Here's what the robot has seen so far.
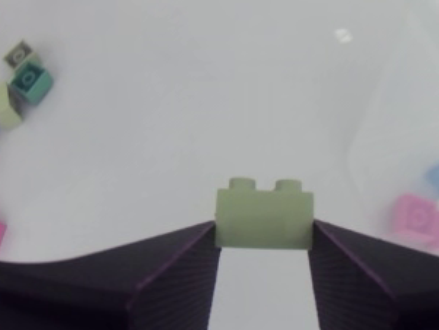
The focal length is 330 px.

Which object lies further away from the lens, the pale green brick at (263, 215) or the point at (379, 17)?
point at (379, 17)

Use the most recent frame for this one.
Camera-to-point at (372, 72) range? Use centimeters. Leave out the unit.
30.2

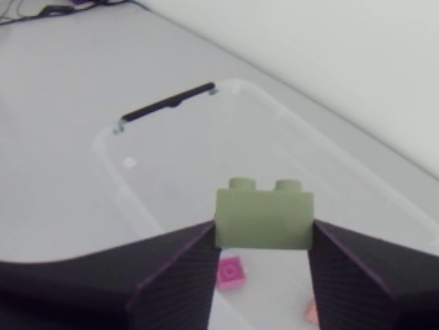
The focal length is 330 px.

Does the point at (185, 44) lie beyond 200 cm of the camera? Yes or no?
No

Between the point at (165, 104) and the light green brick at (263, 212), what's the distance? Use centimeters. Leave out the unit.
23.0

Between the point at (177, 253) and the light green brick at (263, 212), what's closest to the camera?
point at (177, 253)

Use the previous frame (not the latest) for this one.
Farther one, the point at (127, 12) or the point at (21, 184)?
point at (127, 12)

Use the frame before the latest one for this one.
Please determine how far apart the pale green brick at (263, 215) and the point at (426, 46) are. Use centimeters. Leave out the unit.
9.6

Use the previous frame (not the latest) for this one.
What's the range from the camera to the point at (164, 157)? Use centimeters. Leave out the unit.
26.3

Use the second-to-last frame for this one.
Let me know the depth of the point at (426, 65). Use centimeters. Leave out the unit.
11.7

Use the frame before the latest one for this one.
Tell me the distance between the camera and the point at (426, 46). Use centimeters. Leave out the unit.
11.0

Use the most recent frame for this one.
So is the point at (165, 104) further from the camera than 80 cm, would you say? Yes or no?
No

